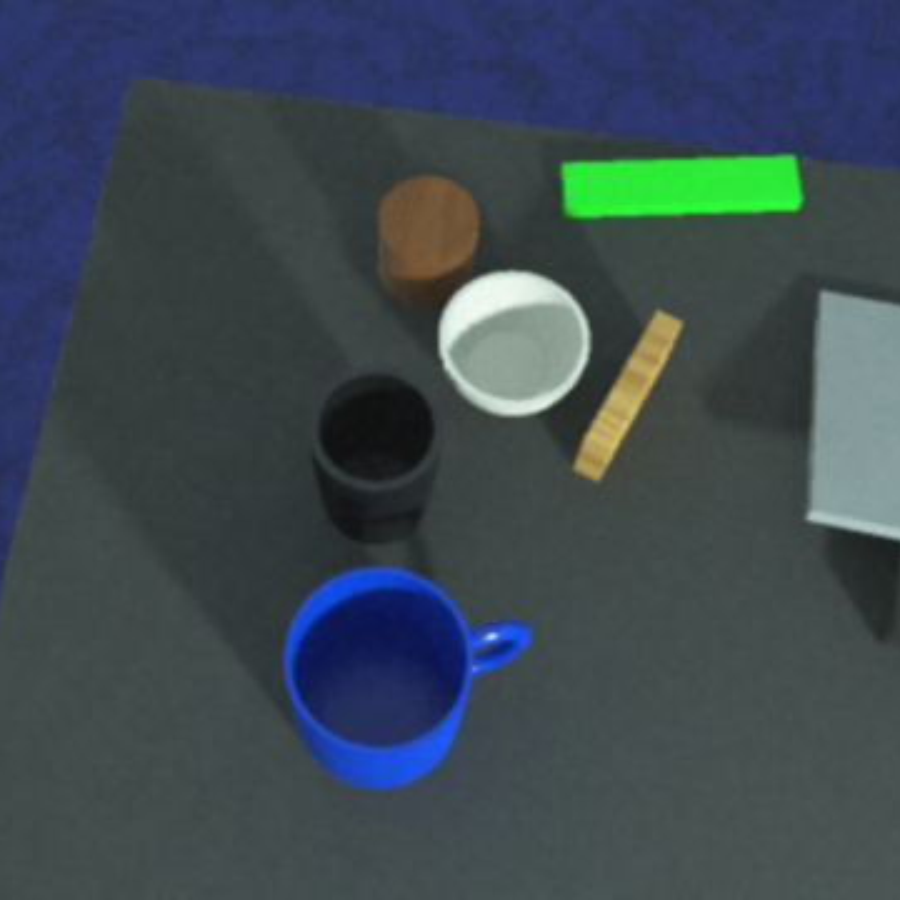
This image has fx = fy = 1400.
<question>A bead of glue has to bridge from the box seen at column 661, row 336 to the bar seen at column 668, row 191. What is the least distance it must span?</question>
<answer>95 millimeters.</answer>
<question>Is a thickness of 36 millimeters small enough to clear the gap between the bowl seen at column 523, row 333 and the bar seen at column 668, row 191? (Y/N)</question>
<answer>Y.</answer>
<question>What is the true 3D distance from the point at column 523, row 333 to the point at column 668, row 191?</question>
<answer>135 millimeters.</answer>
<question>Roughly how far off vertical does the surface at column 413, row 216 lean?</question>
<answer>90 deg.</answer>
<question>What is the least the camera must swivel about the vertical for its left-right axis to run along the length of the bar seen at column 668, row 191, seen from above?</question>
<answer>3 deg.</answer>
